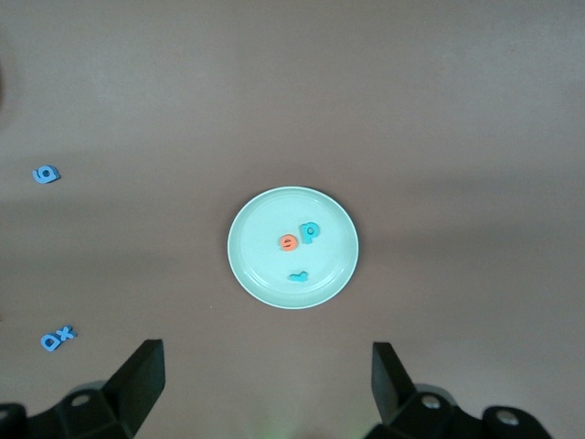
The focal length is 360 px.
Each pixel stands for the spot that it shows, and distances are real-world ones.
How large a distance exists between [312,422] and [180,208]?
0.460 metres

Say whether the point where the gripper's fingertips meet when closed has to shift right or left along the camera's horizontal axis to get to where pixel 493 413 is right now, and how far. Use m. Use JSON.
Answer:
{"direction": "right", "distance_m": 0.067}

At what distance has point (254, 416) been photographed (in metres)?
0.658

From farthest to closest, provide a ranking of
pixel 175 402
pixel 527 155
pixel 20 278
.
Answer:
pixel 175 402 > pixel 20 278 > pixel 527 155

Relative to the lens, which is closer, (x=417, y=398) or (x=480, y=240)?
(x=417, y=398)

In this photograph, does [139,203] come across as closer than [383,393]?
No

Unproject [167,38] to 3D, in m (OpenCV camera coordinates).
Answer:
(-0.175, -0.251, 0.483)

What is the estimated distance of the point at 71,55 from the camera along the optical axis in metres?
0.493

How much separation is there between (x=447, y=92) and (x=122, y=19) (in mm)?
459

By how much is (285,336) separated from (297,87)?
0.402 metres

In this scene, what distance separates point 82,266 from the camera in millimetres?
584

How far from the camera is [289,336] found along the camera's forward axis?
0.607 m

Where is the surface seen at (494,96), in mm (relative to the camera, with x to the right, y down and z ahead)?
(278, -174, 489)

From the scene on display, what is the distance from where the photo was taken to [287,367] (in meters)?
0.625

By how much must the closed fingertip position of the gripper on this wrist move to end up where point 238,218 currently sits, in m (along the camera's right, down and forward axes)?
(-0.073, -0.064, 0.360)

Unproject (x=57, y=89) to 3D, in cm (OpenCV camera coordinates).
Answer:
(-34.3, -19.0, 50.6)

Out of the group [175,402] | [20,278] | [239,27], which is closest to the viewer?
[239,27]

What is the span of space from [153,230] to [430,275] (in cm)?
44.9

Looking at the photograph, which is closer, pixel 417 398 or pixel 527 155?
pixel 417 398

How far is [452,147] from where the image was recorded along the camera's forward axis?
511 millimetres

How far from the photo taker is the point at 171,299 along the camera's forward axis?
59.6cm

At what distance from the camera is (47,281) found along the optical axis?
23.37 inches

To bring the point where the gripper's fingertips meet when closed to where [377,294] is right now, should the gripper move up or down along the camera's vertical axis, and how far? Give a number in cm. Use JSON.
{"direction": "down", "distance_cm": 6.0}

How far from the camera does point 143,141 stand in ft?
1.715

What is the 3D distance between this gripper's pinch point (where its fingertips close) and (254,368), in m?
0.511

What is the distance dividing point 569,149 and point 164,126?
588mm

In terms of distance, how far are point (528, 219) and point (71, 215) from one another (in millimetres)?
713
